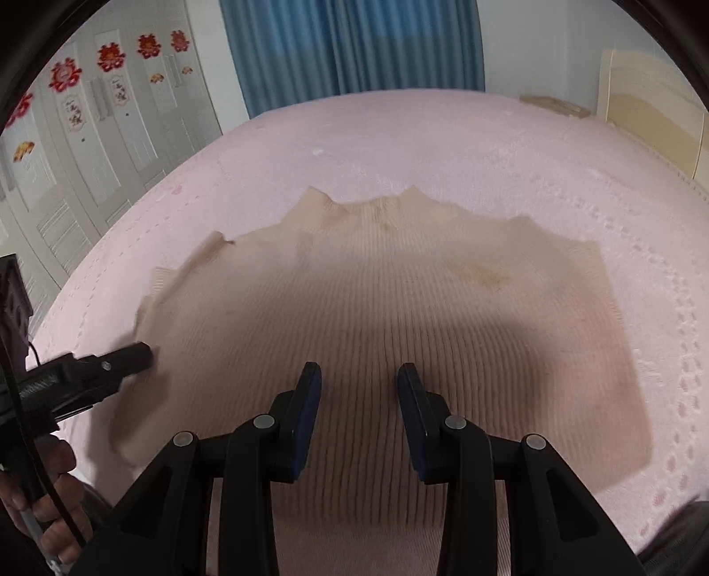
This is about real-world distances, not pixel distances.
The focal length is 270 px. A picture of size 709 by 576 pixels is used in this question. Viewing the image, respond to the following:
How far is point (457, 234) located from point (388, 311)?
0.108 meters

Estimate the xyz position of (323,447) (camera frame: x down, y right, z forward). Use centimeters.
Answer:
(6.5, -1.6, 10.9)

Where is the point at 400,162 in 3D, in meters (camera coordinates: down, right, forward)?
(-0.217, 0.064, 0.386)

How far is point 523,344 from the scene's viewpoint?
0.405 ft

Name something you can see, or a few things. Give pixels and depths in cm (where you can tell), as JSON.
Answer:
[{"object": "pink bedspread", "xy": [443, 142], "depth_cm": 44.5}, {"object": "cream headboard", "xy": [652, 102]}, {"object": "beige ribbed sweater", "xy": [399, 310], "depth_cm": 15.6}]

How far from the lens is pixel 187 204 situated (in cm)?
44.0

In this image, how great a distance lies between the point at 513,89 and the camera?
1.411 metres

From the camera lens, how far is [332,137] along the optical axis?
54.4 cm

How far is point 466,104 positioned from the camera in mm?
764

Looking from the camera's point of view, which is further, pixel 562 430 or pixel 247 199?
pixel 247 199

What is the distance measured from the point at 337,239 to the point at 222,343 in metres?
0.125

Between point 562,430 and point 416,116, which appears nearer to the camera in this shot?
point 562,430

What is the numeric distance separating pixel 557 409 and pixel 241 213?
1.308 feet

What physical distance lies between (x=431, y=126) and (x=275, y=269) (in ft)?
1.840

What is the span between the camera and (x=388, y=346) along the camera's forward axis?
0.141 metres

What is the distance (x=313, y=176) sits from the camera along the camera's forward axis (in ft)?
1.285

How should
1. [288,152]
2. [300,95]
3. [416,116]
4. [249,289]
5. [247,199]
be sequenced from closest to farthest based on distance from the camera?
[249,289] < [247,199] < [288,152] < [416,116] < [300,95]

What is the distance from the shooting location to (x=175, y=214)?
1.387ft
